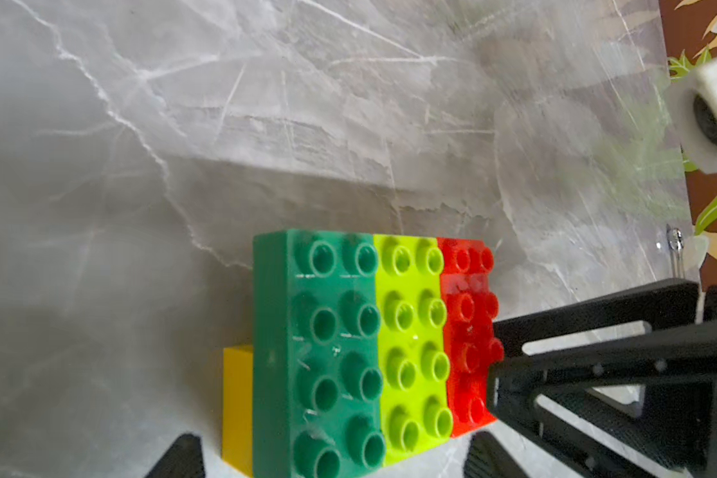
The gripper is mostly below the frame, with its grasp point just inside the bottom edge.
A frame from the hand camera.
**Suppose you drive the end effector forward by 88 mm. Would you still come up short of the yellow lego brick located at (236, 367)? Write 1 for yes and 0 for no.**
0

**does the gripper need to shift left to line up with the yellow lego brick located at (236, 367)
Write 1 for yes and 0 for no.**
1

